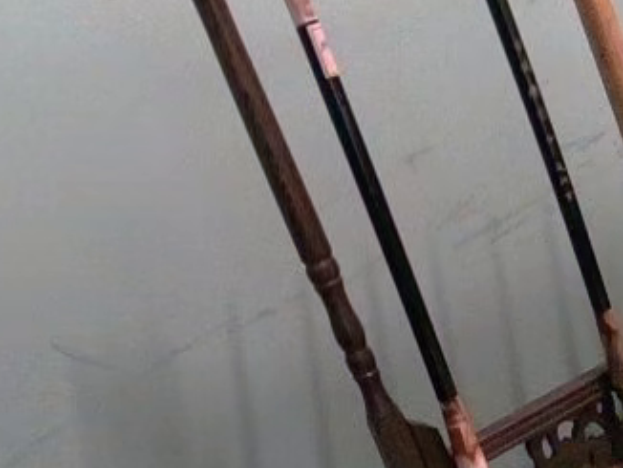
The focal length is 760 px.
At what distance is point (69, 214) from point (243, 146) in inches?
3.57

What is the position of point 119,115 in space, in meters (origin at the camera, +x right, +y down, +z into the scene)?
(-0.090, -0.055, 0.359)

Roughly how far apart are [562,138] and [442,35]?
0.094 m

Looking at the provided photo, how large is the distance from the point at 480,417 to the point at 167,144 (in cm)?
22.1

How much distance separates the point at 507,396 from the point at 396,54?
19.6 cm

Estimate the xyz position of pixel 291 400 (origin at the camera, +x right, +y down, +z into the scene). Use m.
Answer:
(-0.010, 0.087, 0.386)

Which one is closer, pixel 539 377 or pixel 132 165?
pixel 132 165

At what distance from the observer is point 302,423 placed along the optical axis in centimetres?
38.8

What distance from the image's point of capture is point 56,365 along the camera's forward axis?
350 millimetres

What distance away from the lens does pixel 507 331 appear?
1.378 feet

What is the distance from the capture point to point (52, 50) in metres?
0.348

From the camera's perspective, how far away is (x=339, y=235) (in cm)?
39.7

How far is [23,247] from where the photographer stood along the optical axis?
34.5cm

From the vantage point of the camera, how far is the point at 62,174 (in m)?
0.350

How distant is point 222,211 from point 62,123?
0.278 feet

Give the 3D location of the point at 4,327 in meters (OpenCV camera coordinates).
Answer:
(-0.141, 0.043, 0.343)

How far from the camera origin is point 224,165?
377 millimetres

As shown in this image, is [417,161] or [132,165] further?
[417,161]

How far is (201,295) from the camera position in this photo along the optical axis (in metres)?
0.373

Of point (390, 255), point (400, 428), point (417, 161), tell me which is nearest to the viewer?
point (400, 428)

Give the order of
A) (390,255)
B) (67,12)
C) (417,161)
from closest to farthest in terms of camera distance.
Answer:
1. (390,255)
2. (67,12)
3. (417,161)

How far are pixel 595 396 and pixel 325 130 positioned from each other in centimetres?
18.9
